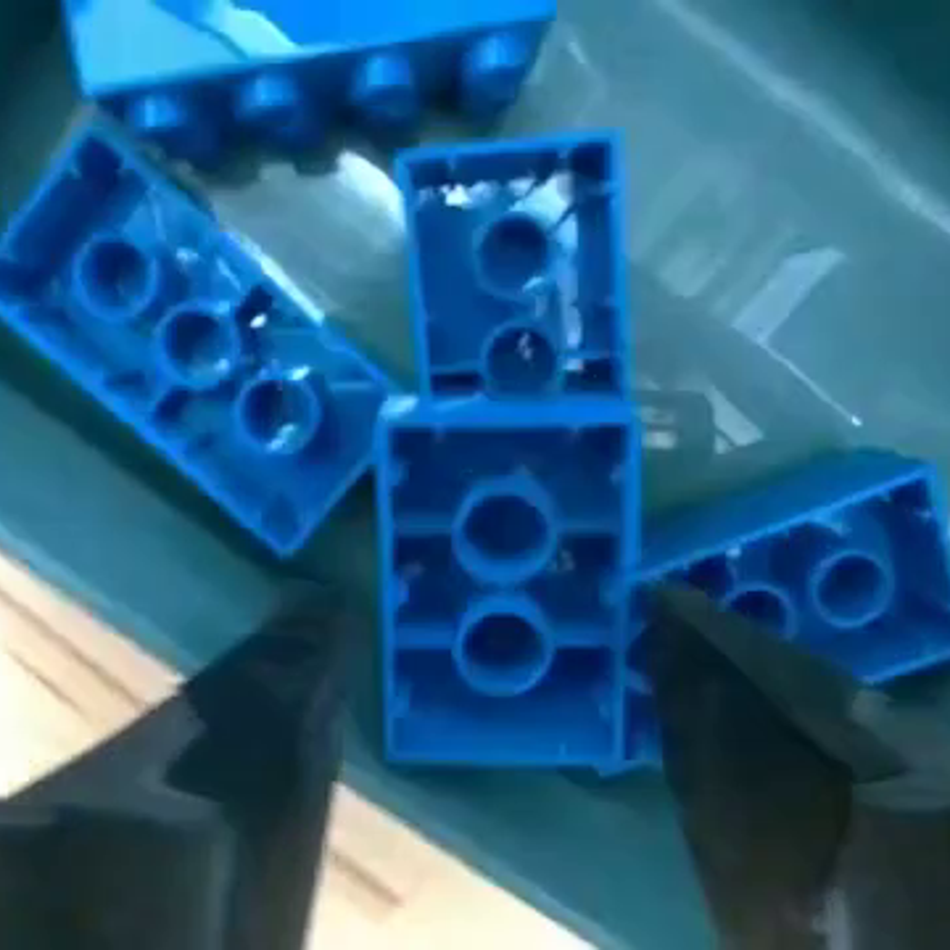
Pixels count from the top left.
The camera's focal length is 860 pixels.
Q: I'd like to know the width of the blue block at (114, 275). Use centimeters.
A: 3.2 cm
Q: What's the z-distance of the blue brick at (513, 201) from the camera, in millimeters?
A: 132 mm
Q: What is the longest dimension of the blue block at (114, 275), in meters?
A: 0.065 m
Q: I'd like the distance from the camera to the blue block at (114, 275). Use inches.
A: 5.4 in
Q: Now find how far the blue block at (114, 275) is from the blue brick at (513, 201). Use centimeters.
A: 6.4 cm
